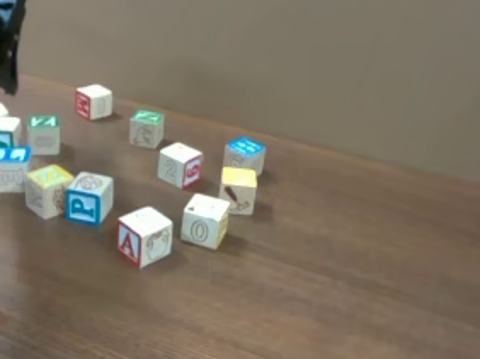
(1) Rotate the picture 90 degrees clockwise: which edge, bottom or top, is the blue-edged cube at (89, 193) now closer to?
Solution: top
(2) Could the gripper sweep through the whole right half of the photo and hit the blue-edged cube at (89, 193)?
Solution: no
